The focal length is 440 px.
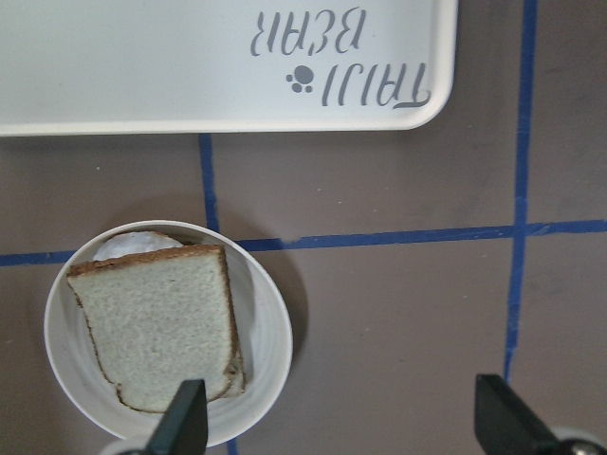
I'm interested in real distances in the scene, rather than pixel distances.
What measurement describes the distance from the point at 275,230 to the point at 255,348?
0.105 meters

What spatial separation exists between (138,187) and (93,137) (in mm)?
51

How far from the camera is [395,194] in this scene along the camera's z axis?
1.144ft

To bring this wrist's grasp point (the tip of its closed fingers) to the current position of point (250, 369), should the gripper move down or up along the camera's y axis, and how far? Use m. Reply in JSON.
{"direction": "down", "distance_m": 0.067}

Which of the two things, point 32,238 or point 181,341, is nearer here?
point 181,341

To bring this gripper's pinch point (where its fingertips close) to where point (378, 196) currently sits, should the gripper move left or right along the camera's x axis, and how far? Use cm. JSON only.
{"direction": "right", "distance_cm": 4.5}

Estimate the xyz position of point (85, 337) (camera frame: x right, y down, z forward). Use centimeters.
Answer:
(-19.2, 9.8, 37.7)

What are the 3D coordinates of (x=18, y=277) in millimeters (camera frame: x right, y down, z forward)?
(-249, 45, 373)

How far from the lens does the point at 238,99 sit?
33.3cm

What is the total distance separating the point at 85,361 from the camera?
377mm

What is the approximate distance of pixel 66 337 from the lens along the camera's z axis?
36.7 centimetres

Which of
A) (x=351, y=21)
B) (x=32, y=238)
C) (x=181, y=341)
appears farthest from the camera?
(x=32, y=238)

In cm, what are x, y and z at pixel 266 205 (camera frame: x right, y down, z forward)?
(-3.4, -1.6, 35.3)

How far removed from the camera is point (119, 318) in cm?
32.6

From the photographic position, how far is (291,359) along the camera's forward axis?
383 mm

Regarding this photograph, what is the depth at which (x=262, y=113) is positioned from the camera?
1.098 feet

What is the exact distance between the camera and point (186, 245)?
1.139 feet

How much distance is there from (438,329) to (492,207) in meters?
0.112

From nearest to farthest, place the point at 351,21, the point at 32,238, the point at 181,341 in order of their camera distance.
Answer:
the point at 351,21 < the point at 181,341 < the point at 32,238

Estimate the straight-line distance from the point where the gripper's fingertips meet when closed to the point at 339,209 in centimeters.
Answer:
20.6

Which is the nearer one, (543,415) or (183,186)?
(183,186)

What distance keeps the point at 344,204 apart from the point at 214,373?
6.78 inches

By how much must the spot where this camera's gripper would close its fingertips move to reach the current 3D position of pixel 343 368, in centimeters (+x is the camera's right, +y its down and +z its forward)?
(2.0, 6.6, 22.3)

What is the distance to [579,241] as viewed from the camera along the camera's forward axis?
353 mm

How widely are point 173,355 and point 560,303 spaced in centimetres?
31.9

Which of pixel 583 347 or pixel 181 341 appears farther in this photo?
pixel 583 347

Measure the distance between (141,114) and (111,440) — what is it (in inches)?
11.80
